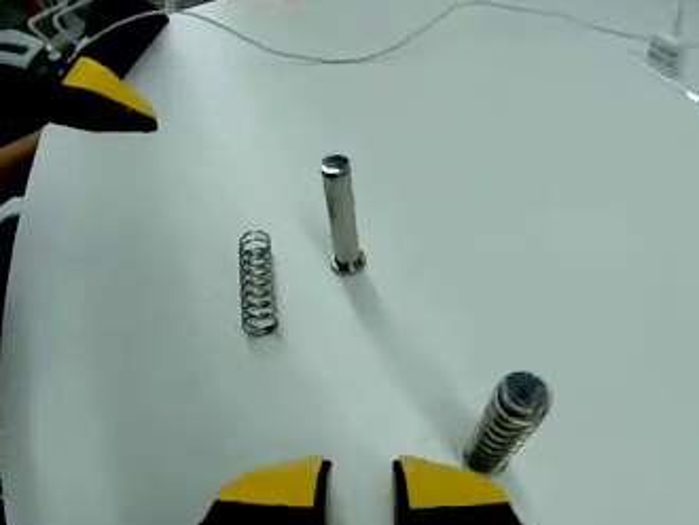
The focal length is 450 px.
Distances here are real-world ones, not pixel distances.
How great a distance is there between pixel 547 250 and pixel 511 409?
125mm

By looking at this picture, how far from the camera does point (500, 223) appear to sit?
21.9 cm

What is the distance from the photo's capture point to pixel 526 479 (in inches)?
5.37

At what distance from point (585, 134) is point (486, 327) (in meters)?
0.179

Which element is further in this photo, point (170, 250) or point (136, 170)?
point (136, 170)

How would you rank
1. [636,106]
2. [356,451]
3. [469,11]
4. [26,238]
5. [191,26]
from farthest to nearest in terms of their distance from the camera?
[191,26], [469,11], [636,106], [26,238], [356,451]

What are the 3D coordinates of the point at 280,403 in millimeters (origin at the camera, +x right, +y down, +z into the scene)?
(-27, 55, 166)

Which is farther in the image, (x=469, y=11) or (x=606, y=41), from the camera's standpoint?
(x=469, y=11)

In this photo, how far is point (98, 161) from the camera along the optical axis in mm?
297

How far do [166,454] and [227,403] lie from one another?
1.32 inches

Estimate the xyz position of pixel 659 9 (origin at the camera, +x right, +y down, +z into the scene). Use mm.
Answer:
(500, -407, 505)

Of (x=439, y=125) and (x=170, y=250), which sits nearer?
(x=170, y=250)

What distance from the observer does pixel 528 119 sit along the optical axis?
28.3 centimetres

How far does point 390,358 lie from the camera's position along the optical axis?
0.576 feet

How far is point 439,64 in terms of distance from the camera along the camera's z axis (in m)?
0.346

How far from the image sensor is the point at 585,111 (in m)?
0.288

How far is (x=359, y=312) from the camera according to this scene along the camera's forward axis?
0.191m

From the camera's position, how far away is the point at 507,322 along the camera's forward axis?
181mm

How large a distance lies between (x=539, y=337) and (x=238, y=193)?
17.9 cm

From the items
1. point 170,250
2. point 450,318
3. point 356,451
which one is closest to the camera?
point 356,451

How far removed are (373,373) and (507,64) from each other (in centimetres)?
30.2

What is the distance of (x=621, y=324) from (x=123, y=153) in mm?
337

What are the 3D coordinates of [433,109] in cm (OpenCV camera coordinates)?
(5.9, -10.8, 29.7)
